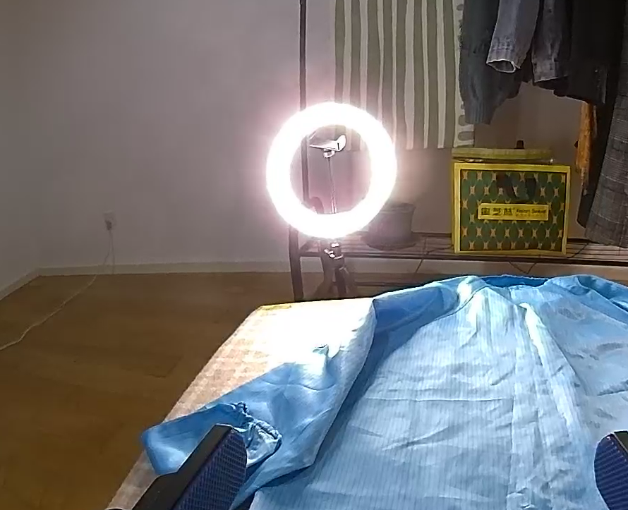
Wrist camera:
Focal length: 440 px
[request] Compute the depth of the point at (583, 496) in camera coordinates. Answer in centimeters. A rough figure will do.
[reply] 28 cm
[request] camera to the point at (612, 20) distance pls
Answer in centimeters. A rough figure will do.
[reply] 78 cm
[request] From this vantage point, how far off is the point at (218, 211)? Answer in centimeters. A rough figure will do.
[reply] 198 cm
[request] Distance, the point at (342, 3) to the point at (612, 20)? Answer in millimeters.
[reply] 770 mm
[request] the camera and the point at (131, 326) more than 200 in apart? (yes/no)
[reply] No
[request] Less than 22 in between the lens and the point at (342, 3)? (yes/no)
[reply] No
